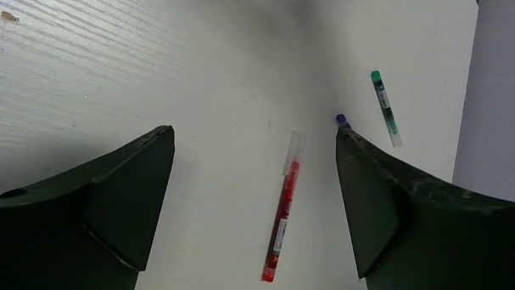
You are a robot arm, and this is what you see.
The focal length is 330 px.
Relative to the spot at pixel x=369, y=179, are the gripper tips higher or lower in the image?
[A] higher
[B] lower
[A] higher
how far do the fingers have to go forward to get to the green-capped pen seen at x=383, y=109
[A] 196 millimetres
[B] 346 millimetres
[A] 196 millimetres
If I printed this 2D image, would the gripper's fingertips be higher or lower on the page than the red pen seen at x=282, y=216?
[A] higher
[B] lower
[A] higher
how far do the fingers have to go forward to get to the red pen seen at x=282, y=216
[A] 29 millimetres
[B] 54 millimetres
[A] 29 millimetres
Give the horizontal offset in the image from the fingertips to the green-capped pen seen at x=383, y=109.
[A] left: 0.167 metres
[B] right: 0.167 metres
[B] right: 0.167 metres
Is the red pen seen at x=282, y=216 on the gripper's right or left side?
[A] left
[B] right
[B] right
